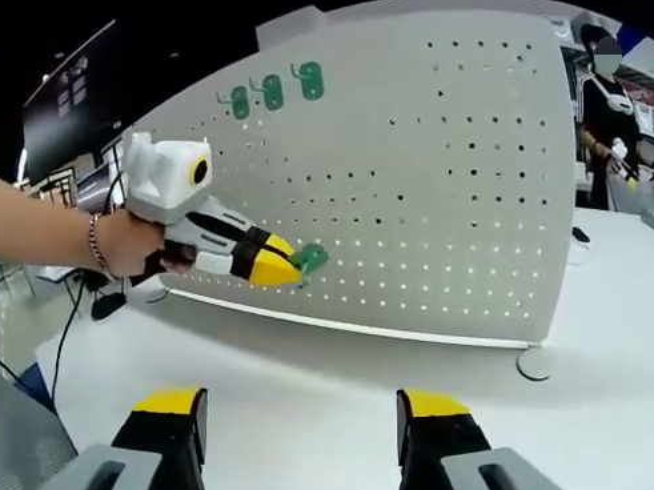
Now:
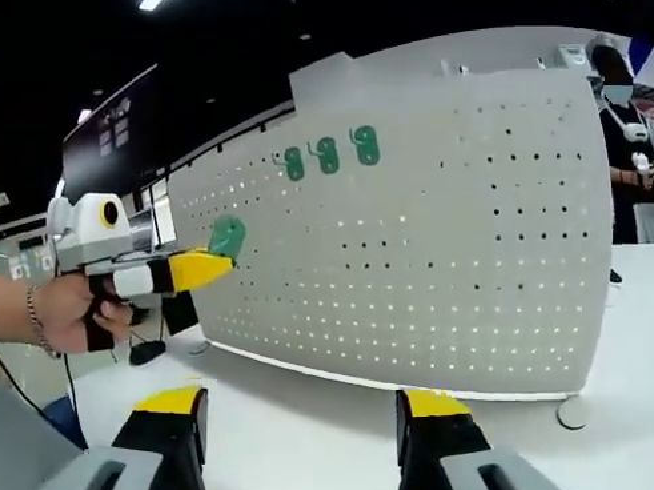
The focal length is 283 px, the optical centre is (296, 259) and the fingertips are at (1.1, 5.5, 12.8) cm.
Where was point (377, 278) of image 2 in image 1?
[338, 213]
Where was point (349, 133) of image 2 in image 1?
[292, 69]
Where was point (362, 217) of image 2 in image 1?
[319, 151]
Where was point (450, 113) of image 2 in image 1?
[406, 49]
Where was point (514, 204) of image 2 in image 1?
[473, 142]
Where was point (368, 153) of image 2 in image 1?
[312, 88]
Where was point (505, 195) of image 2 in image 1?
[462, 133]
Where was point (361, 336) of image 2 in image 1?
[324, 274]
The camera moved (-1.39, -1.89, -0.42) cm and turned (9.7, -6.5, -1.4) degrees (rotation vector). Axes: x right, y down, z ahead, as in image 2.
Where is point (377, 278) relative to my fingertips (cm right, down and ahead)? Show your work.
Match in image 1: (338, 213)
Lens distortion: too large to triangulate
Estimated depth ≈ 32.6 cm
Right of the camera ≈ 9.7 cm
Down from the camera ≈ 2.3 cm
Offset = (right, down, depth) − fingertips = (9.7, 2.3, 32.6) − (1.1, 5.5, 12.8) = (8.6, -3.2, 19.8) cm
If I closed now, would that point be between the fingertips? no
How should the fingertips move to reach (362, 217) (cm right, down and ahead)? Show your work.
Match in image 1: (319, 151)
Lens distortion: too large to triangulate
Estimated depth ≈ 31.7 cm
Right of the camera ≈ 7.7 cm
Down from the camera ≈ -4.8 cm
Offset = (right, down, depth) − fingertips = (7.7, -4.8, 31.7) − (1.1, 5.5, 12.8) = (6.6, -10.3, 18.9) cm
If I closed now, would that point be between the fingertips? no
